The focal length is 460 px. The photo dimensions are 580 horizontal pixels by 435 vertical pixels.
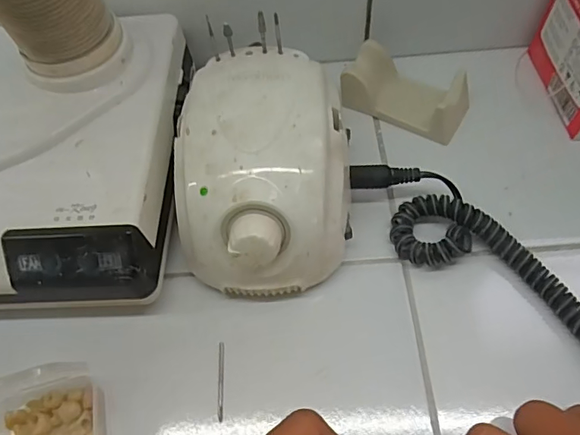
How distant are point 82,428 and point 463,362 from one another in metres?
0.232

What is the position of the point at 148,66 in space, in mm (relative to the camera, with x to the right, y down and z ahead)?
(-95, -101, 307)

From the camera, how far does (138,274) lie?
0.822 feet

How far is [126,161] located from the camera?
268 millimetres

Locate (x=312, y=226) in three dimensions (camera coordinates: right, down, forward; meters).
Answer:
(0.012, 0.005, 0.255)

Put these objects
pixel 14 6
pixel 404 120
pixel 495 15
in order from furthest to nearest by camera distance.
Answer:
1. pixel 495 15
2. pixel 404 120
3. pixel 14 6

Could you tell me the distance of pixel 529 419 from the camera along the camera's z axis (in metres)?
0.216

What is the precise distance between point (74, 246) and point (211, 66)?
13.7cm

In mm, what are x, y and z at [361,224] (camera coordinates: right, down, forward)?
(48, 5, 309)

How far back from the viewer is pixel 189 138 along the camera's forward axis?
0.860ft

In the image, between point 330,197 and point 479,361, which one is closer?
point 330,197

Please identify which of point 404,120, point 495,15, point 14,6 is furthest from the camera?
point 495,15

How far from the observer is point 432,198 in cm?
29.7

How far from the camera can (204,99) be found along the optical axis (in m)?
0.272

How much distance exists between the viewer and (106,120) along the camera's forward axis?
0.943 feet

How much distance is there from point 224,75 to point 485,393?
254 millimetres

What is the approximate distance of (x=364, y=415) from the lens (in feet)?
0.826

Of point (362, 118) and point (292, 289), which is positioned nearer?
point (292, 289)

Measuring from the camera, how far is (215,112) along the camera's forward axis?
26.4 centimetres

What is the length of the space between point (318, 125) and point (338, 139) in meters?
0.017

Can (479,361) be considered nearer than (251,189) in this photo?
No

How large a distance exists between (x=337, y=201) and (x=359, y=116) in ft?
0.405

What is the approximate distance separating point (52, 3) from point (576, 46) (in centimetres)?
33.0
